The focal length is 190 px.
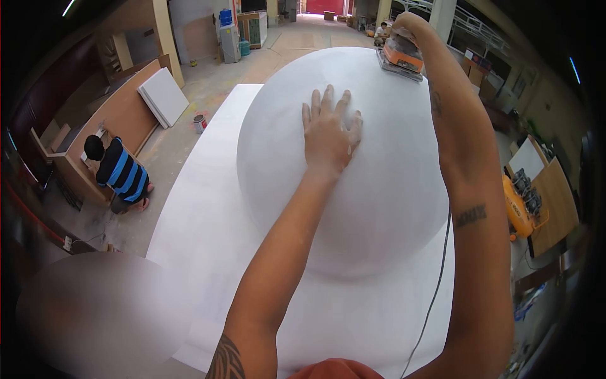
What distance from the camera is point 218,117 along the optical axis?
1.03m

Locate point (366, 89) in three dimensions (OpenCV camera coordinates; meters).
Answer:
(0.137, -0.189, 0.351)

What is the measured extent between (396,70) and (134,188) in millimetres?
2002

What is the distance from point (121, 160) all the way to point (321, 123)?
69.38 inches

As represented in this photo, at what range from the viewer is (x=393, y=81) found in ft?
1.16

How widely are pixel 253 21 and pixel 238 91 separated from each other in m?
4.48

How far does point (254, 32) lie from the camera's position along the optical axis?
3.87 meters

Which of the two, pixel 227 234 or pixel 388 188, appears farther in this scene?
pixel 227 234

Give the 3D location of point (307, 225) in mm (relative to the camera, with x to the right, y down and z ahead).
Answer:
(10, 60, 258)

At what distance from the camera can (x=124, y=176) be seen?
1.19 m

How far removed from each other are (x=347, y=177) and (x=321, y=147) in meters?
0.08

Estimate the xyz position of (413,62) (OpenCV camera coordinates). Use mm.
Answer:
(260, -273, 323)

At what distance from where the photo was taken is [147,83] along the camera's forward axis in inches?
69.49

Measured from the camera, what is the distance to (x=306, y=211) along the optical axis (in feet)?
0.87

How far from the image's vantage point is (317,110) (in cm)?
34.7

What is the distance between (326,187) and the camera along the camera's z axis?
0.981 feet

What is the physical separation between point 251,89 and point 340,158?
3.812ft

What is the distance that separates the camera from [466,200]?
138 mm

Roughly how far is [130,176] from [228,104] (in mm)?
1137
